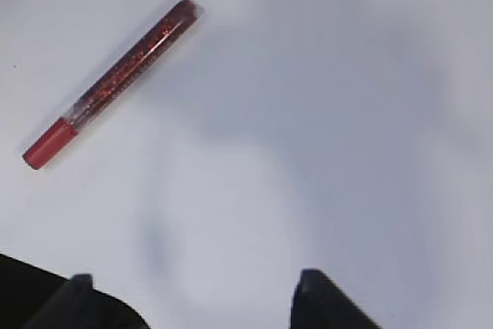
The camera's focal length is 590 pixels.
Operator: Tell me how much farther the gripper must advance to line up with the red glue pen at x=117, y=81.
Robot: About 22.2 cm along the axis.
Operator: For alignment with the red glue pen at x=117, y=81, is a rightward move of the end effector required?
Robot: No.
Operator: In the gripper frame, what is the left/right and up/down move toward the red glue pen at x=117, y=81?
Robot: It's 3.7 cm left and 2.1 cm down in the gripper's frame.
